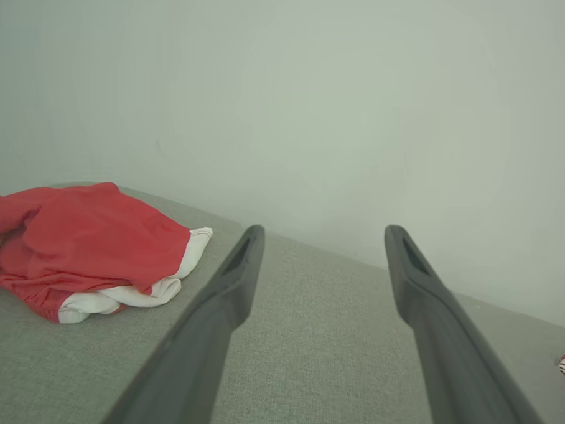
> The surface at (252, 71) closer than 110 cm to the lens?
yes
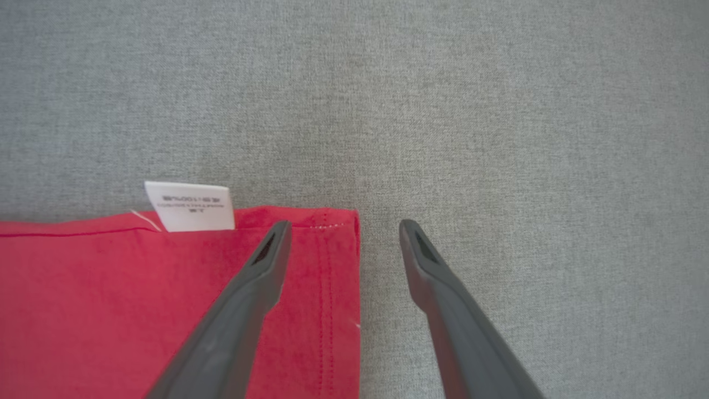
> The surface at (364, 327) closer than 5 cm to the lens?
no
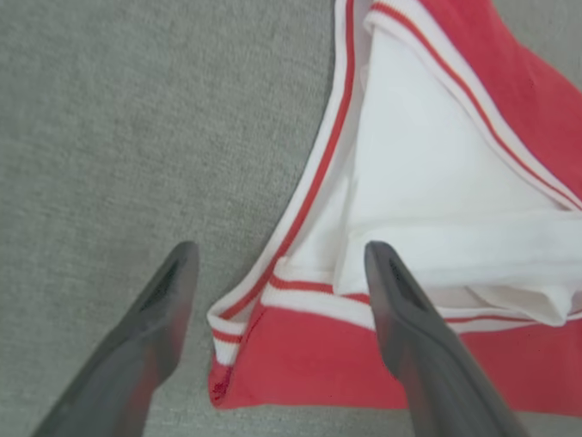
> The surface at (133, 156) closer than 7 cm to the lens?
no
